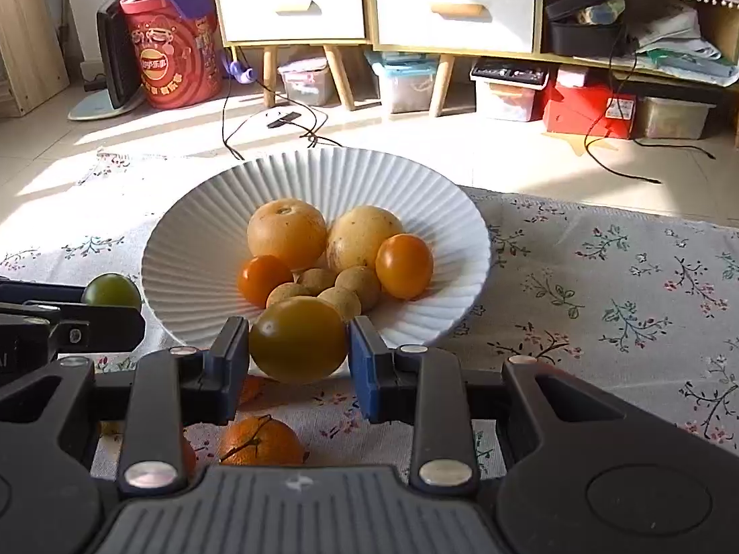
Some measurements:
Prompt: How far should the jaws open to grab the large pale-orange citrus?
(A) 0.026 metres
(B) 0.050 metres
Response: B

Prompt: Which of the white ribbed plate or the tomato is the shorter distance from the camera?
(A) the tomato
(B) the white ribbed plate
Response: A

Prompt: Judging from the image, how far is the white ribbed plate at pixel (194, 252) from the large pale-orange citrus at pixel (288, 232)?
(A) 0.066 metres
(B) 0.115 metres
Response: A

Prompt: How far from the camera would you say the floral tablecloth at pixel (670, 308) is?
(A) 0.128 metres
(B) 0.251 metres
(C) 0.494 metres
(D) 0.065 metres
Response: B

